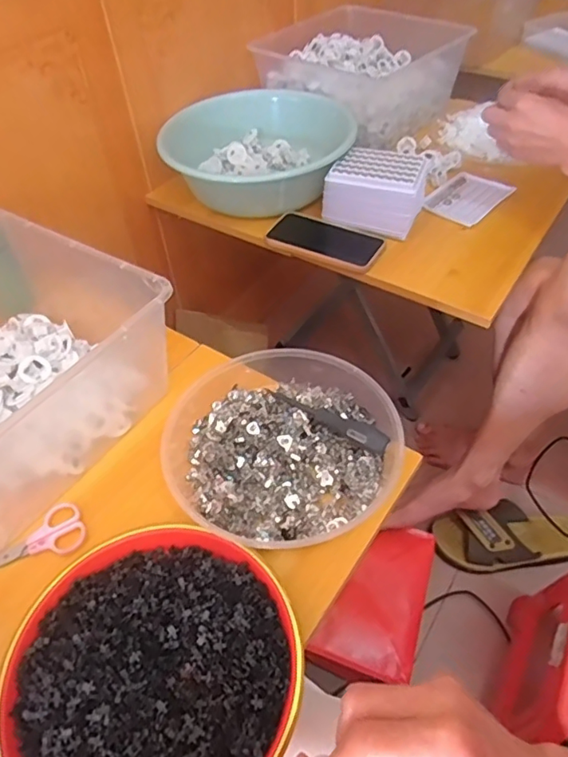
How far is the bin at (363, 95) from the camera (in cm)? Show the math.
Edge pixels: (248, 47), (454, 85)
Actual size ≈ 39.3 cm
Size in pixels = sqrt((454 - 248)^2 + (85 - 47)^2) = 209 px
Focal length ≈ 530 px
Distance from the camera = focal length * actual size / size in pixels = 530 * 39.3 / 209 = 99.7 cm
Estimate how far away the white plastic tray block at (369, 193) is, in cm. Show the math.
Edge pixels: (324, 185), (424, 200)
Actual size ≈ 15.1 cm
Size in pixels = sqrt((424 - 324)^2 + (200 - 185)^2) = 101 px
Distance from the camera = focal length * actual size / size in pixels = 530 * 15.1 / 101 = 79.2 cm
